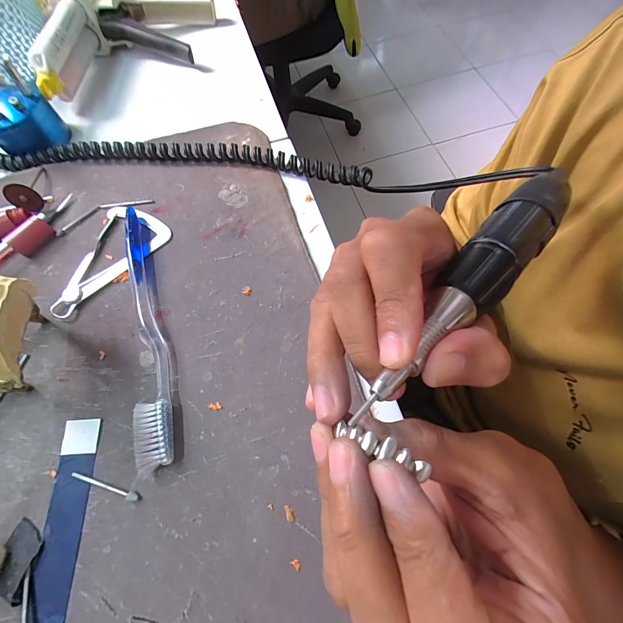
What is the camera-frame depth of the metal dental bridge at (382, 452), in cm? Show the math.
Edges: (336, 425), (431, 472)
Physical span parallel to the image plane ≈ 3.3 cm
Span in the image = √((431 - 336)² + (472 - 425)²) = 106 px
Focal length ≈ 320 px
Distance from the camera = focal length × physical span / span in the image = 320 × 3.3 / 106 = 10.0 cm
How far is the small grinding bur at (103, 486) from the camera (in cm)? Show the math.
Edges: (71, 476), (140, 499)
Physical span parallel to the image plane ≈ 4.1 cm
Span in the image = √((140 - 71)² + (499 - 476)²) = 73 px
Distance from the camera = focal length × physical span / span in the image = 320 × 4.1 / 73 = 18.0 cm
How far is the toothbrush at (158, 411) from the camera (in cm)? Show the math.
Edges: (139, 216), (148, 479)
Physical span parallel to the image plane ≈ 17.6 cm
Span in the image = √((148 - 139)² + (479 - 216)²) = 263 px
Distance from the camera = focal length × physical span / span in the image = 320 × 17.6 / 263 = 21.4 cm
